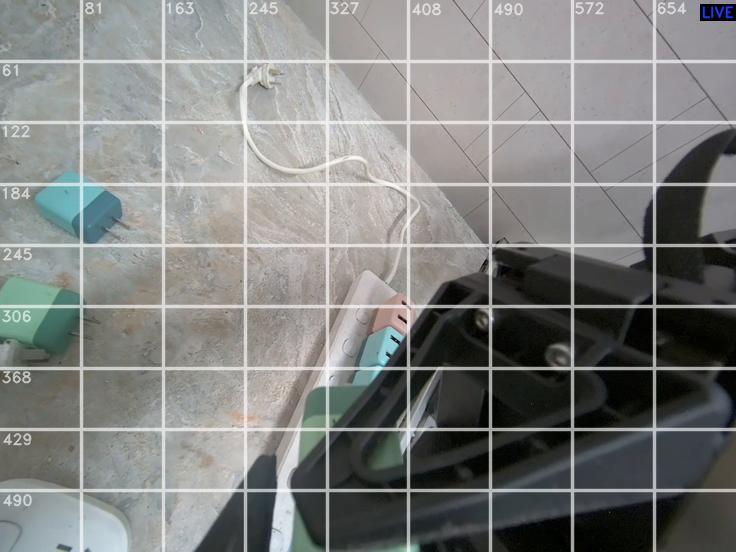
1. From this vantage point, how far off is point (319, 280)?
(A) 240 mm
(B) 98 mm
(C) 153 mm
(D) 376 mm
(D)
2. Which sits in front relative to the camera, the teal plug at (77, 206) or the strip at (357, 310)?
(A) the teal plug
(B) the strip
(A)
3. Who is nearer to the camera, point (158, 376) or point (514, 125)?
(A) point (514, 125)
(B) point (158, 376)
(B)
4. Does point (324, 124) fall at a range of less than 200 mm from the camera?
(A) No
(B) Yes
(A)
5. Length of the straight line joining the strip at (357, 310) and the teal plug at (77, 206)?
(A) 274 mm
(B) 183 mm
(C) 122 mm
(A)
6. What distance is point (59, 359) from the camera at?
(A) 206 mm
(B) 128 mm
(A)
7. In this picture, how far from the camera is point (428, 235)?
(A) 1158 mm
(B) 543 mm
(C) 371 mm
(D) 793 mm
(B)
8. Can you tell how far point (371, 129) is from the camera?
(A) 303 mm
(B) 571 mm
(B)
